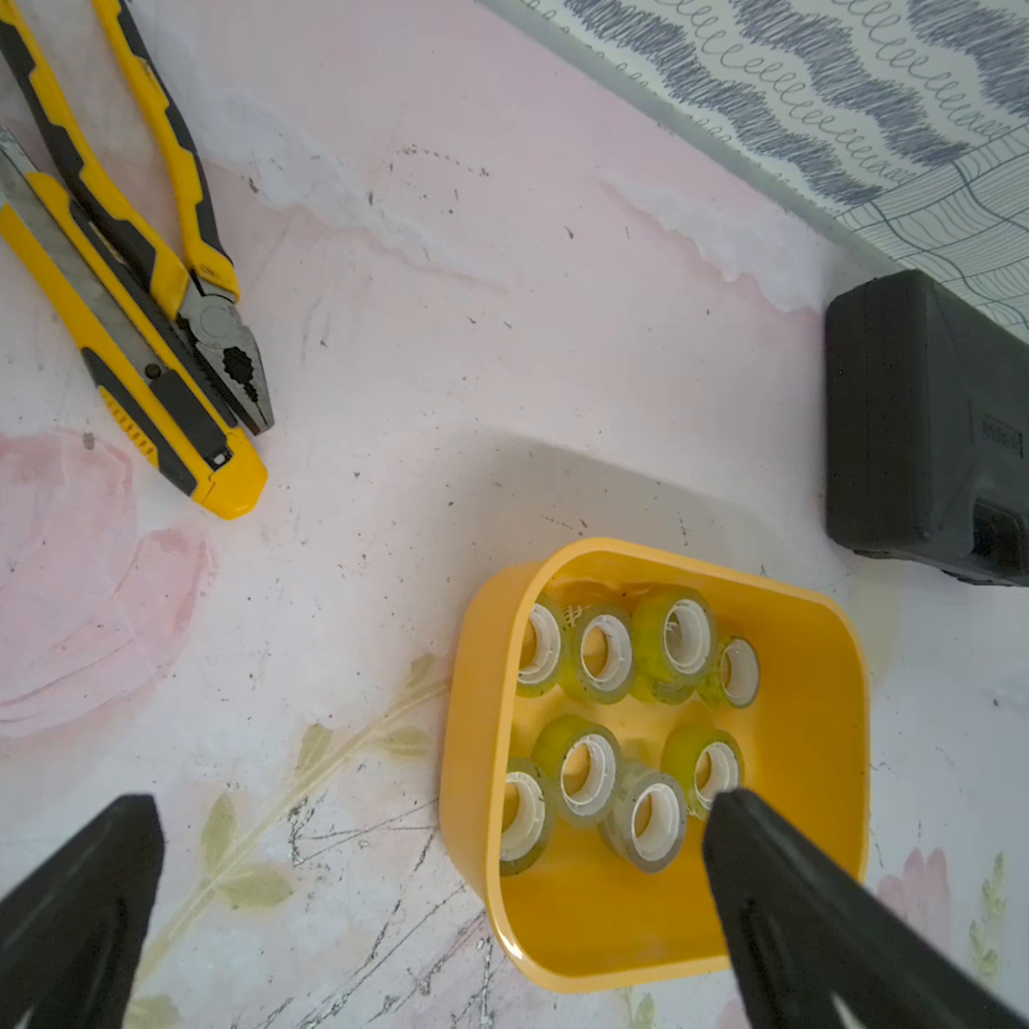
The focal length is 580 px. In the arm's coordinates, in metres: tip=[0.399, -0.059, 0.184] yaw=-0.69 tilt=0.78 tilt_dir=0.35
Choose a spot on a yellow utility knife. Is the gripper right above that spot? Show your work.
Yellow utility knife: pixel (176, 421)
Spot straight below the gripper: (255, 697)
Offset right in the picture ≈ -0.038 m
Offset up in the picture ≈ 0.100 m
Picture right, in the arm's axes = (cos(yaw), sin(yaw)) = (cos(-0.69), sin(-0.69)) = (0.771, -0.637)
Picture up, in the arm's axes = (-sin(yaw), cos(yaw)) = (0.637, 0.771)
Move = offset right × picture right + offset up × picture up = -0.038 × (0.771, -0.637) + 0.100 × (0.637, 0.771) = (0.034, 0.101) m
New position = tip + move = (0.399, -0.059) + (0.034, 0.101) = (0.433, 0.042) m
Distance to move = √(0.034² + 0.101²) = 0.107 m
Lined up (within 0.02 m)? 0.107 ≥ 0.02, so no
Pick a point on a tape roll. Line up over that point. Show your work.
Tape roll: pixel (575, 753)
Spot straight below the gripper: (255, 697)
Offset right in the picture ≈ 0.166 m
Offset up in the picture ≈ -0.037 m
Picture right, in the arm's axes = (cos(yaw), sin(yaw)) = (cos(-0.69), sin(-0.69)) = (0.771, -0.637)
Picture up, in the arm's axes = (-sin(yaw), cos(yaw)) = (0.637, 0.771)
Move = offset right × picture right + offset up × picture up = 0.166 × (0.771, -0.637) + (-0.037) × (0.637, 0.771) = (0.104, -0.134) m
New position = tip + move = (0.399, -0.059) + (0.104, -0.134) = (0.503, -0.193) m
Distance to move = √(0.104² + (-0.134)²) = 0.170 m
Lined up already (within 0.02 m)? 0.170 ≥ 0.02, so no
